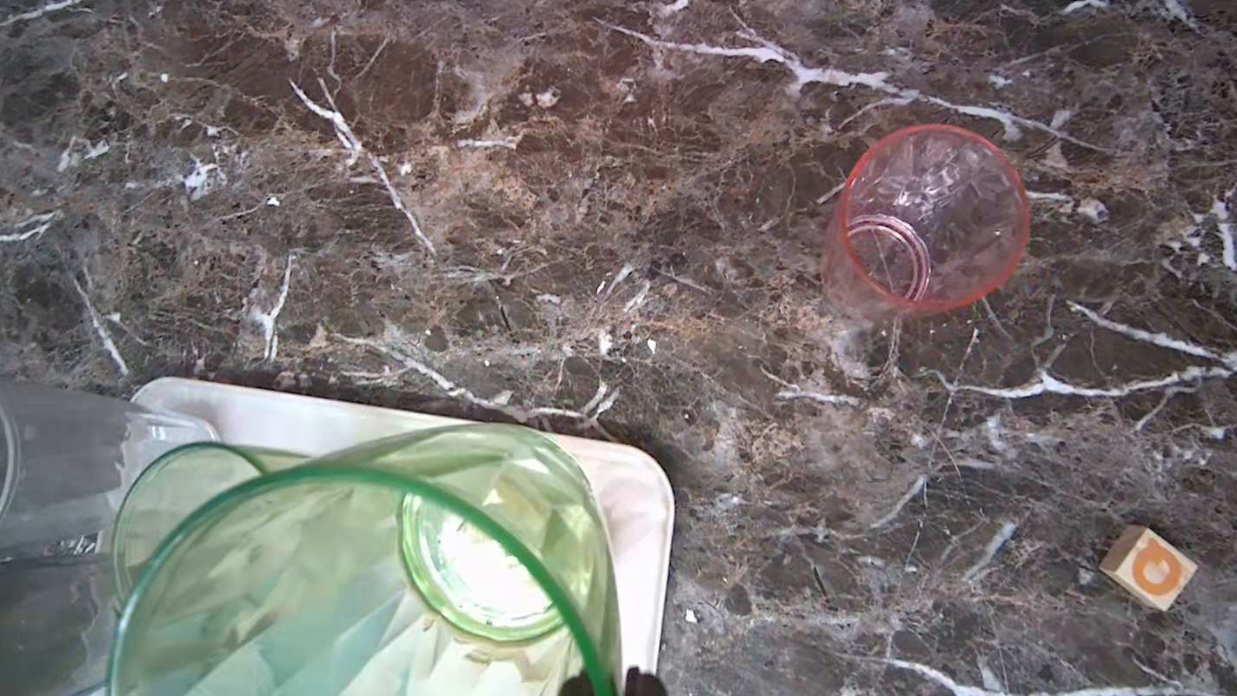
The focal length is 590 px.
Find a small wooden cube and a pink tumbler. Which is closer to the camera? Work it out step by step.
Small wooden cube: pixel (1147, 563), depth ~ 31.5 cm
Pink tumbler: pixel (927, 237), depth ~ 35.3 cm
Comparison: 31.5 < 35.3
Answer: small wooden cube
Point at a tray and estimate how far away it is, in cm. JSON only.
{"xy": [255, 418], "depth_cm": 39.9}
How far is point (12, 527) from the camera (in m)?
0.268
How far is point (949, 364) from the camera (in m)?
0.352
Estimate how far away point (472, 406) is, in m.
0.386
